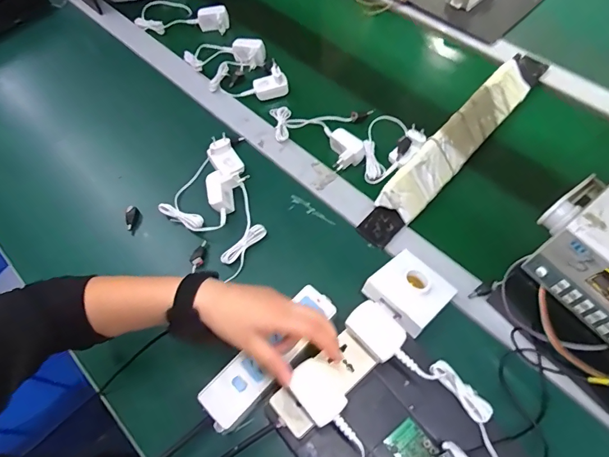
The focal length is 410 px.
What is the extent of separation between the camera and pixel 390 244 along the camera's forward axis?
592mm

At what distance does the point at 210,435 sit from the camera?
48.0 centimetres

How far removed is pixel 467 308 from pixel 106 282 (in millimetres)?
445

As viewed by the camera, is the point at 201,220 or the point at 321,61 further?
the point at 321,61

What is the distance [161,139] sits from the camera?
41.02 inches

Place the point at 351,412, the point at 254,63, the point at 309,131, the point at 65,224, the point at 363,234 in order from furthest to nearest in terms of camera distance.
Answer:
the point at 65,224 → the point at 254,63 → the point at 309,131 → the point at 363,234 → the point at 351,412

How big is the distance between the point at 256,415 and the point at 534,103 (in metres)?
0.697

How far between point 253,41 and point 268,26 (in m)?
0.305

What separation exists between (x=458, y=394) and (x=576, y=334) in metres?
0.136

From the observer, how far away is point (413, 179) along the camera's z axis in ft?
1.968

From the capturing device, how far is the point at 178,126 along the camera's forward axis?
1033mm

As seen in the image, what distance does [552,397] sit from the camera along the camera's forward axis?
49.1cm

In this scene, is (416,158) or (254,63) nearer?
(416,158)

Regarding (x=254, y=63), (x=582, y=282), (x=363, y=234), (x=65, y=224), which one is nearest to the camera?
(x=582, y=282)

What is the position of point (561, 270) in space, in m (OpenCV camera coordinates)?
(0.245, 0.040, 0.389)

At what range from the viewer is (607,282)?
367 mm

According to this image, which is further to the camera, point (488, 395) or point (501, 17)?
point (501, 17)

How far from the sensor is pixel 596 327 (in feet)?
1.296

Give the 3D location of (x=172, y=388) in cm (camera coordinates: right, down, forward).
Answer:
(-18.9, 22.9, 57.9)

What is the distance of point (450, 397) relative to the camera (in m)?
0.460

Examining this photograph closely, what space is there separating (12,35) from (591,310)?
109.4 cm

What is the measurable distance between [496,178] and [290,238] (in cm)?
32.9

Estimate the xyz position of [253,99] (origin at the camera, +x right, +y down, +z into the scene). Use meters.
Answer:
(-0.093, -0.237, 0.743)
